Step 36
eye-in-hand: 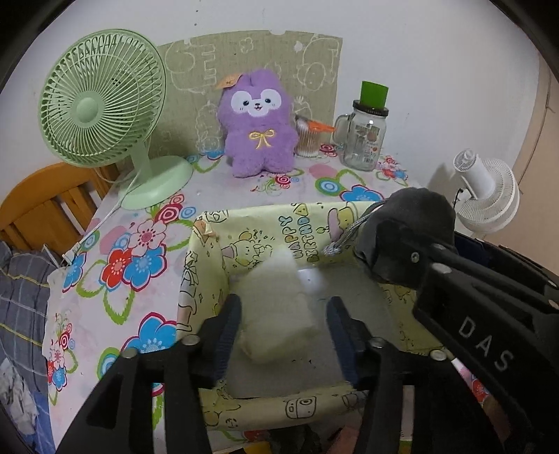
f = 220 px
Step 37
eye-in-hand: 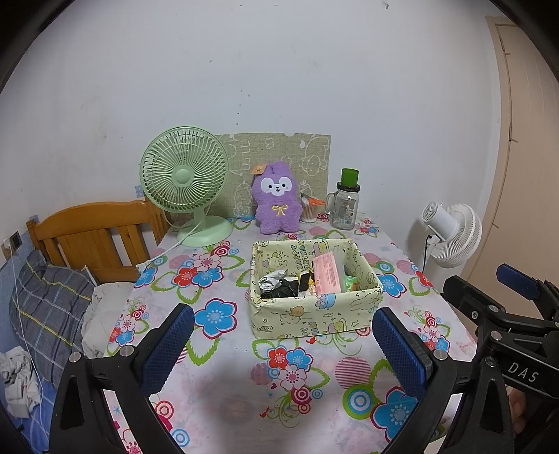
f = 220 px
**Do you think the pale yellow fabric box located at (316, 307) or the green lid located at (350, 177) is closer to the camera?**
The pale yellow fabric box.

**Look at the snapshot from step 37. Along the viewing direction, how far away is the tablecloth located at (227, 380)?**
257 mm.

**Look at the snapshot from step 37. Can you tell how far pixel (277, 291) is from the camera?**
326 mm.

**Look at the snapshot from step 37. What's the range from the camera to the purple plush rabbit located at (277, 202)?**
599 mm.

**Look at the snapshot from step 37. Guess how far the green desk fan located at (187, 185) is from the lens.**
434 mm.

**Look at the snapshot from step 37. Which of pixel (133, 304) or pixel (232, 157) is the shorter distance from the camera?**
Pixel (133, 304).

